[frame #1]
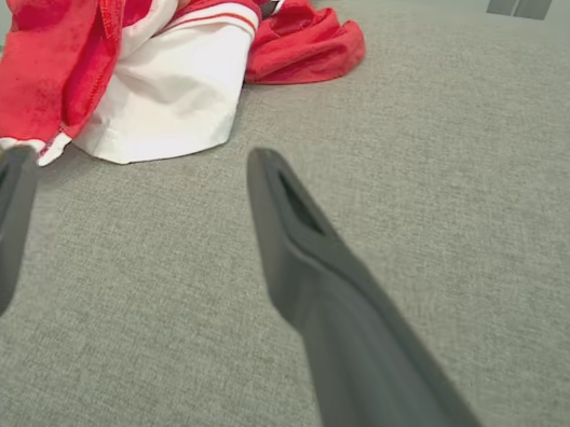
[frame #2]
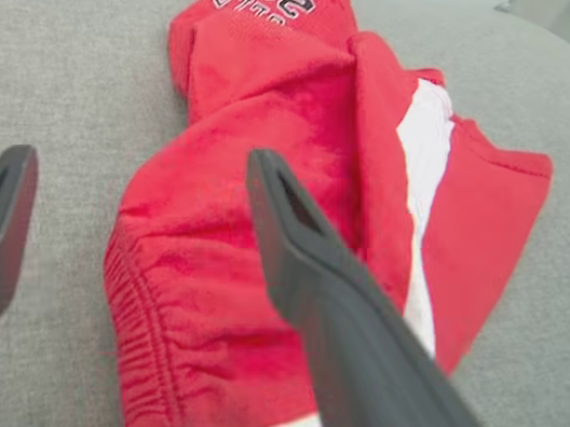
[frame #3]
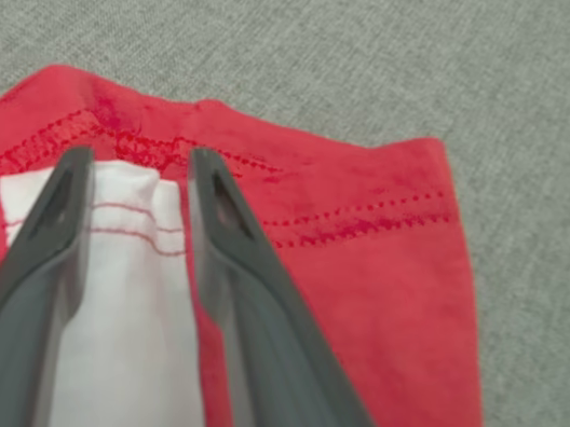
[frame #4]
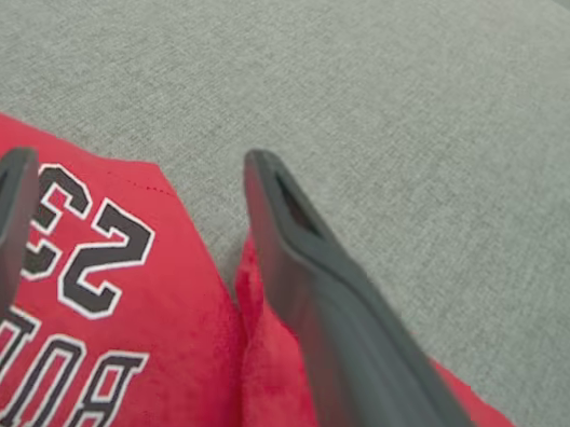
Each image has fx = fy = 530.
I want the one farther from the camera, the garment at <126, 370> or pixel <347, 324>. The garment at <126, 370>.
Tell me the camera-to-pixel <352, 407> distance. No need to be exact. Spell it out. Seventy millimetres.
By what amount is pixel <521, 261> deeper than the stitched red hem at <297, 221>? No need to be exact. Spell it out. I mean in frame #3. Twenty-two millimetres.
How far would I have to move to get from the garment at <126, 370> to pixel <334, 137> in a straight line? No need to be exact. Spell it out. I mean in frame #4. One hundred thirty-six millimetres.
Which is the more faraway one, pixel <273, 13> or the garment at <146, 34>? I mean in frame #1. Pixel <273, 13>.
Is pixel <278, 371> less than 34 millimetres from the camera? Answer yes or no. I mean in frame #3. No.
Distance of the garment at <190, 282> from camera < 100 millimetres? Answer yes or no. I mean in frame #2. No.
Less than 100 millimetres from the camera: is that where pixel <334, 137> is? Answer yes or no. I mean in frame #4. No.
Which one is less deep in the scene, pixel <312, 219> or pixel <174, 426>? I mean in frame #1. Pixel <312, 219>.
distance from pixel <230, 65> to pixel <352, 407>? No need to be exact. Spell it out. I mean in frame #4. One hundred eighty-five millimetres.
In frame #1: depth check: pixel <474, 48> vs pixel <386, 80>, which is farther Pixel <474, 48>.
